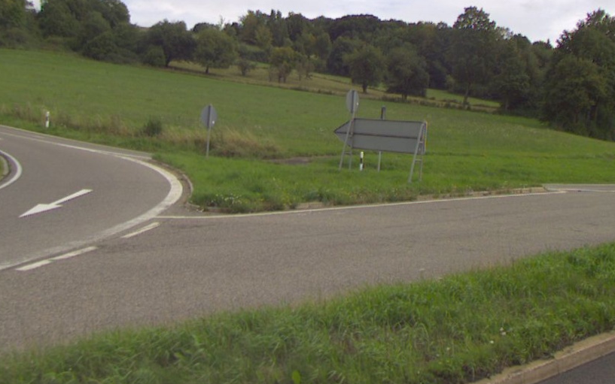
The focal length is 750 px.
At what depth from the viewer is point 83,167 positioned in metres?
22.8

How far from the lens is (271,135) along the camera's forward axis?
40708 mm

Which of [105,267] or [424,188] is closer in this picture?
[105,267]

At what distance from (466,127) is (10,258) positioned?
190 feet

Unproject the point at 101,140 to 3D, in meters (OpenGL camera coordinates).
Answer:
(-9.99, 2.42, -35.41)

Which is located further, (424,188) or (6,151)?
(6,151)

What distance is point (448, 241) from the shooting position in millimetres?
11541

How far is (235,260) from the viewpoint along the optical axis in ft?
29.9

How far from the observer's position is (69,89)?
2904 inches

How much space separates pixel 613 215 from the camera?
657 inches

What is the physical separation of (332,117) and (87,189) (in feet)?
166

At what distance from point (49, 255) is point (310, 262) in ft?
10.6

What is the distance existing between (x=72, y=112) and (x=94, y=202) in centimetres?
3345

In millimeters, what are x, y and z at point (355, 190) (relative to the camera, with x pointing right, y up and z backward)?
(1111, 44, -18142)

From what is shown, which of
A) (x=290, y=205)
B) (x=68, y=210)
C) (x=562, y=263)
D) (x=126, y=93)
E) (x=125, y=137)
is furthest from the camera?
(x=126, y=93)

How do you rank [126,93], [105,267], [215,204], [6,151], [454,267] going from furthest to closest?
[126,93]
[6,151]
[215,204]
[454,267]
[105,267]

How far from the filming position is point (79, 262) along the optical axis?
852 cm

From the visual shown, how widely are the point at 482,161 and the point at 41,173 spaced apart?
71.6 ft

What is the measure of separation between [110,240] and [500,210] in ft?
31.4

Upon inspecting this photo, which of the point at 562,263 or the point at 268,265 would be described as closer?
the point at 562,263

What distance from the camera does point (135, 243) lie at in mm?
10256

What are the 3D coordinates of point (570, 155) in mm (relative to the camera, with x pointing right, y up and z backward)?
(15653, 2183, -46989)

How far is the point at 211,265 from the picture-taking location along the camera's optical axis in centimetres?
876
